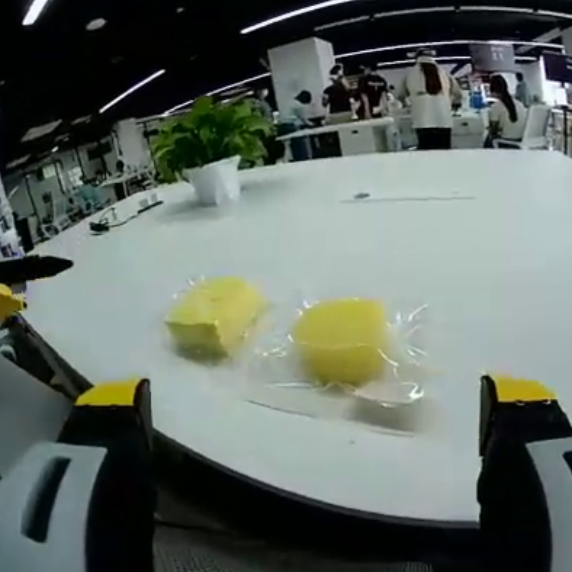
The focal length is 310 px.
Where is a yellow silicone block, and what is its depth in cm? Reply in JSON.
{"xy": [340, 336], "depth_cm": 23.3}
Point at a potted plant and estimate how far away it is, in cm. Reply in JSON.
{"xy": [202, 144], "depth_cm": 76.6}
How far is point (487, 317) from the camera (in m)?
0.259
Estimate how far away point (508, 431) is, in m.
0.061
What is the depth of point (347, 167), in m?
0.997
